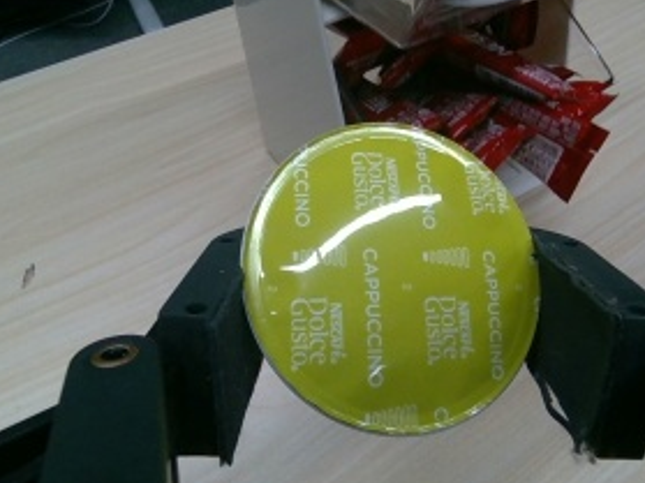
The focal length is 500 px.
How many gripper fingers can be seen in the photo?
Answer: There are two gripper fingers in view.
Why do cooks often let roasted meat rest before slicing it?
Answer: Resting helps the meat keep more of its juices when it is cut.
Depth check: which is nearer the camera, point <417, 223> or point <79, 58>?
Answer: point <417, 223>
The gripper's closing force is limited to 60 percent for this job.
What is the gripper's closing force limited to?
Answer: 60 percent
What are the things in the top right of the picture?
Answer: Small shiny red packets
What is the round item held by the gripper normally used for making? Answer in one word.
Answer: Coffee
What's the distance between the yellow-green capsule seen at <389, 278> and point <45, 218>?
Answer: 29.8 centimeters
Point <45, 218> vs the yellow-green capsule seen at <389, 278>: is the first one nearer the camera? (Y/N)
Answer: N
